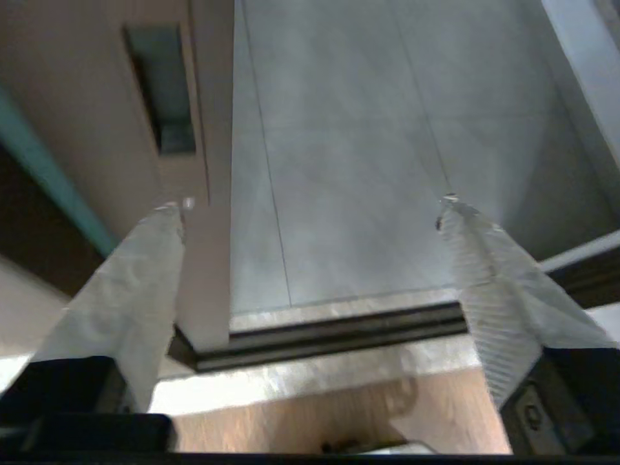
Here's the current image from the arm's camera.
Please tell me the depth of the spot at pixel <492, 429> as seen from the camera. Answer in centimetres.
Depth: 117 centimetres.
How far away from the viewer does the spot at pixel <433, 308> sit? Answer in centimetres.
Roughly 126 centimetres.
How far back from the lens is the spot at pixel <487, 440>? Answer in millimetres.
Looks like 1160 millimetres.
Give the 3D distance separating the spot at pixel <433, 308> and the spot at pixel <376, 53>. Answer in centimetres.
I get 94 centimetres.
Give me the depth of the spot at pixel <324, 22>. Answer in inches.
About 62 inches.
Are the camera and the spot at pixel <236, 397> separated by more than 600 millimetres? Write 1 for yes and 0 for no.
1
